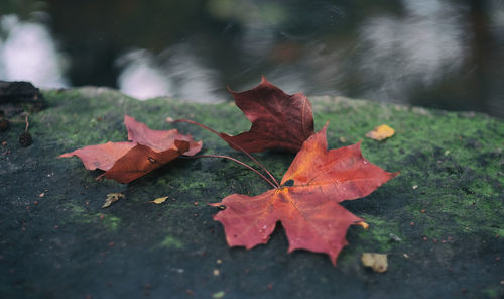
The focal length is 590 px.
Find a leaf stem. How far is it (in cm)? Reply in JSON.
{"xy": [232, 143], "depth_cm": 38.6}
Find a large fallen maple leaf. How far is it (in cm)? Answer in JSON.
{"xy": [306, 200], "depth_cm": 32.7}
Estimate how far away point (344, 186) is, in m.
0.327
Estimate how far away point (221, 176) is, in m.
0.376
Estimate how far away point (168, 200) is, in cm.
35.1
